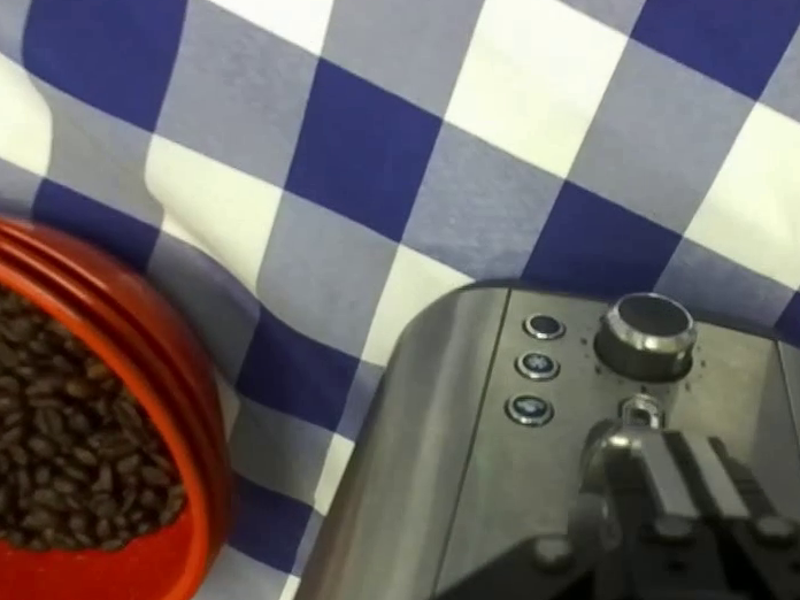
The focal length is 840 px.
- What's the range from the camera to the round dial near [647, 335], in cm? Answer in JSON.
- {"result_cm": 21.1}
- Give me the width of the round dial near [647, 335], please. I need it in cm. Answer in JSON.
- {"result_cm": 2.4}
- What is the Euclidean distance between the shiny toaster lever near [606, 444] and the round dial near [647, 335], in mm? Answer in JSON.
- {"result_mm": 39}
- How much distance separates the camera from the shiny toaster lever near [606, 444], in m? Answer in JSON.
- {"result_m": 0.185}
